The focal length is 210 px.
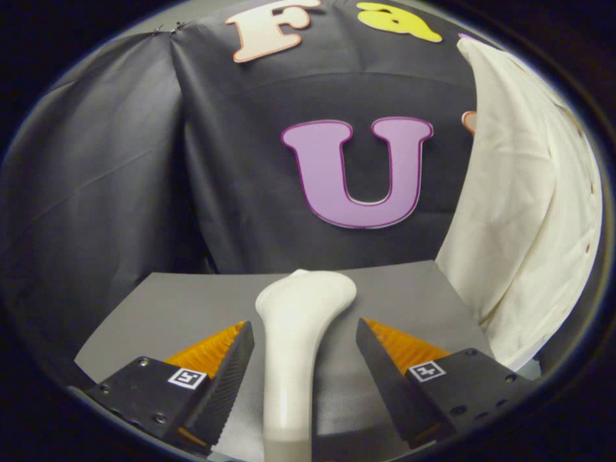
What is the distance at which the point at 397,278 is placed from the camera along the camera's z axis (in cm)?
29.0

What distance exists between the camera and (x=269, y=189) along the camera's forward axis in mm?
535

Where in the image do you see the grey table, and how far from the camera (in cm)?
(179, 302), 28.7 cm

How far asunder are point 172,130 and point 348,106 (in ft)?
1.495

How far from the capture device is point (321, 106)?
418 mm

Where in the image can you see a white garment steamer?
(301,309)

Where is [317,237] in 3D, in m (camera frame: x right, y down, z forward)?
(0.024, 0.019, 0.561)

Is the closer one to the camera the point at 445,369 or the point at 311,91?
the point at 445,369

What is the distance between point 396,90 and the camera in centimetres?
35.5

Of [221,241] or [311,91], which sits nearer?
[311,91]

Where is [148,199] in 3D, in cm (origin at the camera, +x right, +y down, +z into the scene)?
(-41.3, -9.8, 43.2)

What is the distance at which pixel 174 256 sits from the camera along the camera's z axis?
0.507 m

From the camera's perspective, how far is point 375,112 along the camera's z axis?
399 millimetres

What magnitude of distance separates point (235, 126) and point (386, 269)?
511mm

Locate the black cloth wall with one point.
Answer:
[101,192]

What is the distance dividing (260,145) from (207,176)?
0.175 m

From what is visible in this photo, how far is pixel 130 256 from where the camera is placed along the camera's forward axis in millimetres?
416

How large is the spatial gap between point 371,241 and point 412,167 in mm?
239

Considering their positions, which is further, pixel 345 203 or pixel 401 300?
pixel 345 203

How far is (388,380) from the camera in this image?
7.5 centimetres
